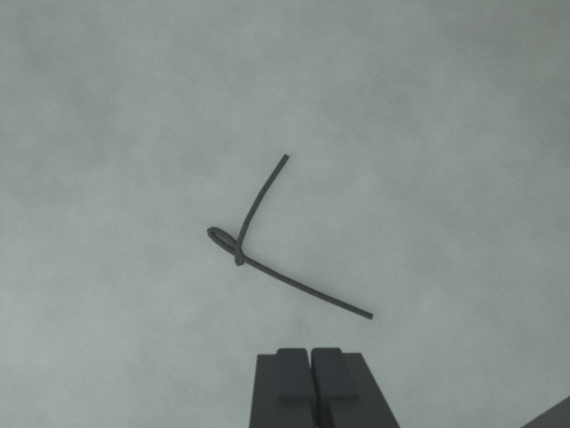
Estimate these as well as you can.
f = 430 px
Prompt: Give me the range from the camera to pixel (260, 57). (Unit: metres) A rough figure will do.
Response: 0.38 metres

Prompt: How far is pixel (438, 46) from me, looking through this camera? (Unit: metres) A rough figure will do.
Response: 0.39 metres

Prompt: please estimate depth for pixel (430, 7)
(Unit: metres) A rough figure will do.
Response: 0.39 metres

